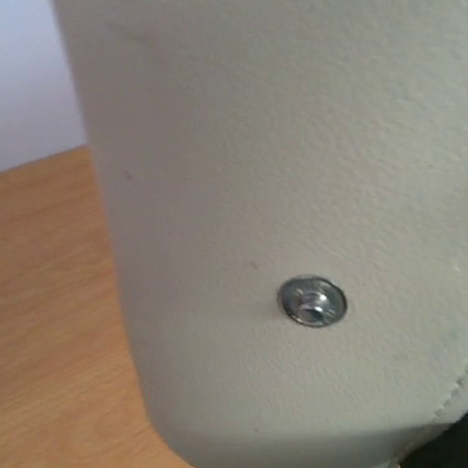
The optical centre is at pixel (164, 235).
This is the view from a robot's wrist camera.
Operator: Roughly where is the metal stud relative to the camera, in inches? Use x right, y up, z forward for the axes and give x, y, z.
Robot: (0.9, -0.4, 3.0)
